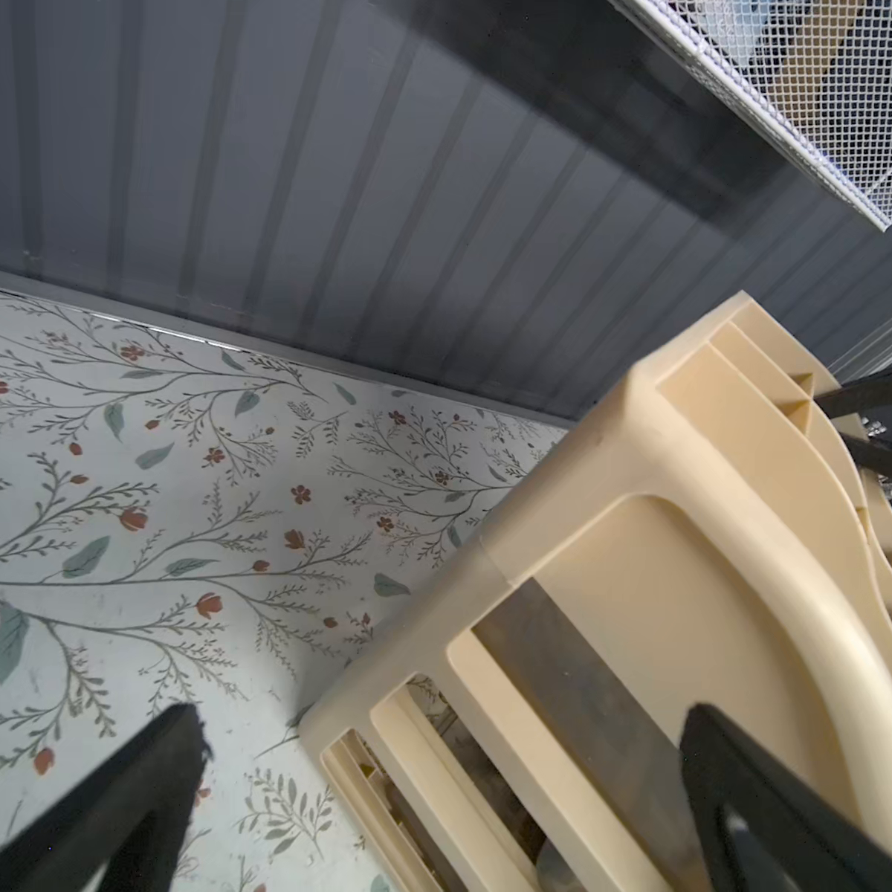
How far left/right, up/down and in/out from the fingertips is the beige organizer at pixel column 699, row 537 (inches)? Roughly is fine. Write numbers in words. right by three inches; up by zero inches; forward by two inches
